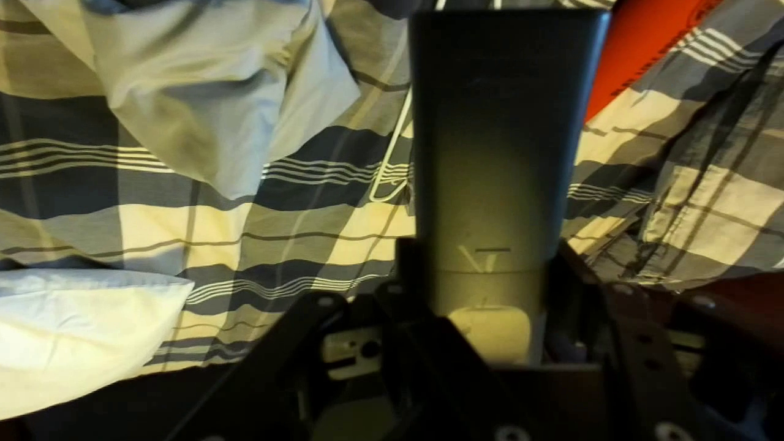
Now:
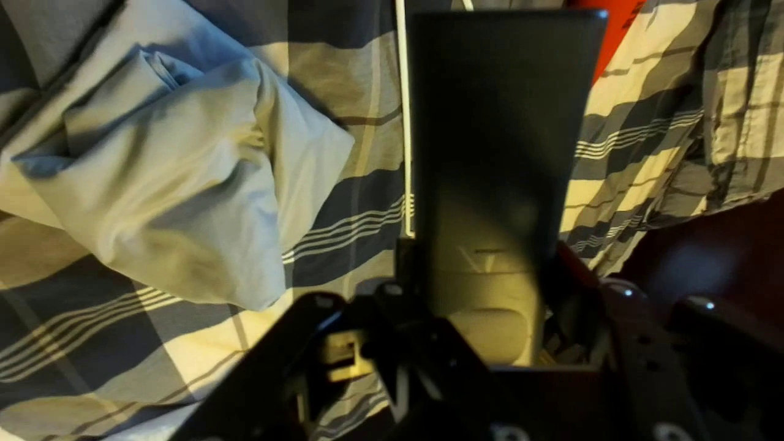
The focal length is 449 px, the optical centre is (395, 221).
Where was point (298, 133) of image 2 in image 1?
[319, 67]
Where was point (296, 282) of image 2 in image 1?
[258, 199]
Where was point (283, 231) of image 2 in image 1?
[273, 143]
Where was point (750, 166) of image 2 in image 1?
[669, 253]
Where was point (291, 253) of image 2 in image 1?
[265, 171]
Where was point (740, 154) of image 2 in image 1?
[665, 240]
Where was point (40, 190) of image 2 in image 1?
[89, 22]
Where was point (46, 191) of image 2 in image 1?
[96, 25]
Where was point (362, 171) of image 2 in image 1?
[355, 125]
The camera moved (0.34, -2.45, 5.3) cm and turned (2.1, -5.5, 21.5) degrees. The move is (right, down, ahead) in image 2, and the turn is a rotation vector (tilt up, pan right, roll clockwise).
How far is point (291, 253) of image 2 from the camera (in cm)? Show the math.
In image 1: (265, 171)
Lens distortion: small
Without the rotation = (265, 171) rotated by (-2.1, 5.5, -21.5) degrees = (304, 230)
Shift in y = 230 - 253 = -23 px
Pixels from centre = 230 - 221 = 9 px
Depth = (focal length * move down - pixels from centre * move ahead) / shift = (449 * (-2.45) - 9 * 5.3) / (-23) = (-1100.05 - 47.7) / (-23) = -1147.75 / (-23) = 49.9 cm
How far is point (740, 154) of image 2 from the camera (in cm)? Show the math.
In image 1: (665, 240)
Lens distortion: small
Without the rotation = (665, 240) rotated by (-2.1, 5.5, -21.5) degrees = (716, 143)
Shift in x = 716 - 740 = -24 px
Pixels from centre = 716 - 395 = 321 px
Depth = (focal length * move right - pixels from centre * move ahead) / shift = (449 * 0.34 - 321 * 5.3) / (-24) = (152.66 - 1701.3) / (-24) = -1548.64 / (-24) = 64.5 cm
